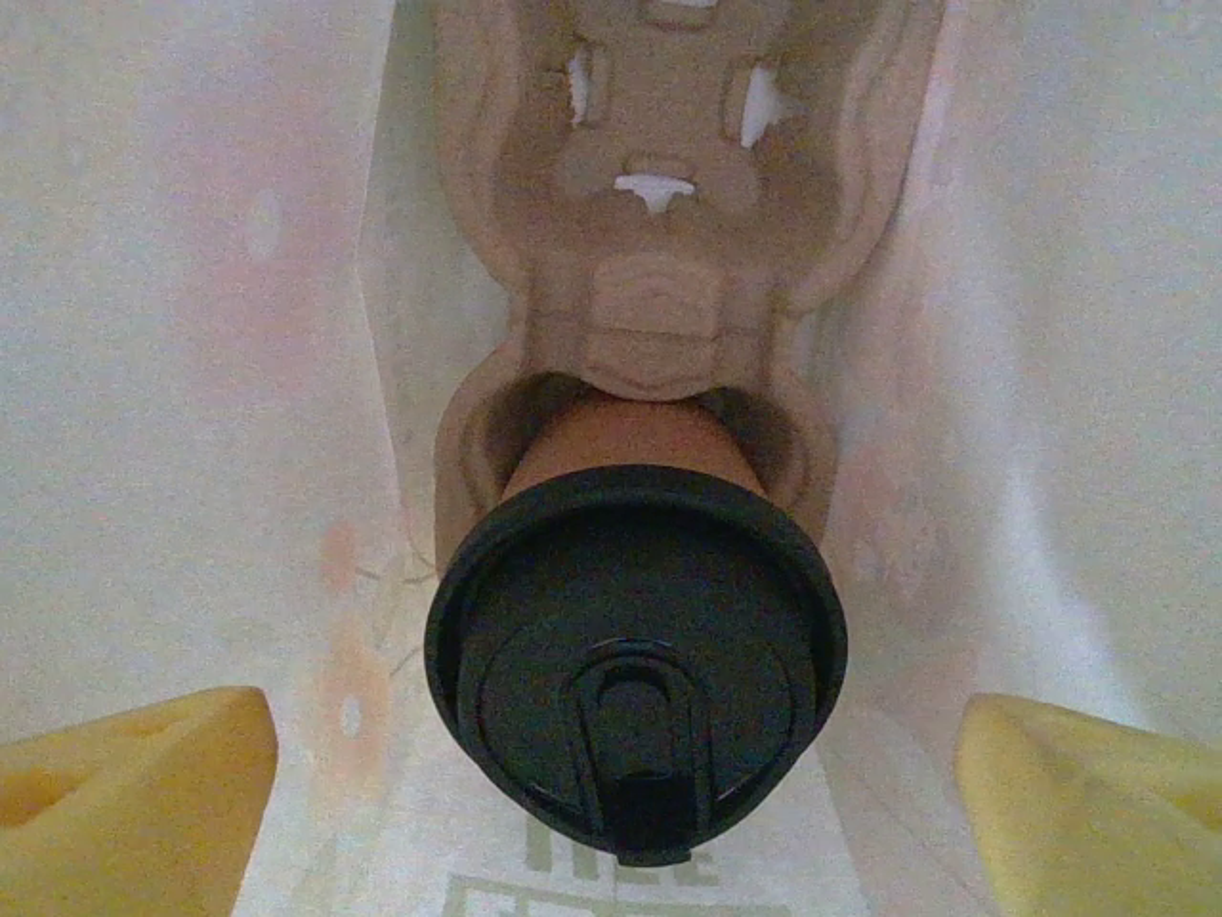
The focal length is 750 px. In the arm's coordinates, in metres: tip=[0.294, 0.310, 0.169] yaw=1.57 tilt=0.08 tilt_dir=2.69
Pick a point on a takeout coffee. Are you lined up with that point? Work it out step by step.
Takeout coffee: pixel (631, 436)
Going straight down, the gripper lands at: (607, 541)
Gap right in the image ≈ 0.006 m
Gap up in the image ≈ 0.009 m
Image right, in the arm's axes = (cos(yaw), sin(yaw)) = (cos(1.57), sin(1.57)) = (0.001, 1.000)
Image up, in the arm's axes = (-sin(yaw), cos(yaw)) = (-1.000, 0.001)
Move = gap right × image right + gap up × image up = 0.006 × (0.001, 1.000) + 0.009 × (-1.000, 0.001) = (-0.009, 0.006) m
Target = tip + move = (0.294, 0.310) + (-0.009, 0.006) = (0.285, 0.316) m
Length of the move = √((-0.009)² + 0.006²) = 0.011 m
Lined up (within 0.02 m)? 0.011 < 0.02, so yes
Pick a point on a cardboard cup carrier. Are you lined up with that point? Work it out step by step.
Cardboard cup carrier: pixel (659, 287)
Going straight down, the gripper lands at: (607, 541)
Gap right in the image ≈ 0.014 m
Gap up in the image ≈ 0.036 m
Image right, in the arm's axes = (cos(yaw), sin(yaw)) = (cos(1.57), sin(1.57)) = (0.001, 1.000)
Image up, in the arm's axes = (-sin(yaw), cos(yaw)) = (-1.000, 0.001)
Move = gap right × image right + gap up × image up = 0.014 × (0.001, 1.000) + 0.036 × (-1.000, 0.001) = (-0.036, 0.014) m
Target = tip + move = (0.294, 0.310) + (-0.036, 0.014) = (0.258, 0.324) m
Length of the move = √((-0.036)² + 0.014²) = 0.039 m
Lined up (within 0.02 m)? 0.039 ≥ 0.02, so no
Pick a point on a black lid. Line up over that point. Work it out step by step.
Black lid: pixel (636, 650)
Going straight down, the gripper lands at: (607, 541)
Gap right in the image ≈ 0.005 m
Gap up in the image ≈ -0.017 m
Image right, in the arm's axes = (cos(yaw), sin(yaw)) = (cos(1.57), sin(1.57)) = (0.001, 1.000)
Image up, in the arm's axes = (-sin(yaw), cos(yaw)) = (-1.000, 0.001)
Move = gap right × image right + gap up × image up = 0.005 × (0.001, 1.000) + (-0.017) × (-1.000, 0.001) = (0.017, 0.005) m
Target = tip + move = (0.294, 0.310) + (0.017, 0.005) = (0.311, 0.315) m
Length of the move = √(0.017² + 0.005²) = 0.018 m
Lined up before the move (within 0.02 m)? 0.018 < 0.02, so yes
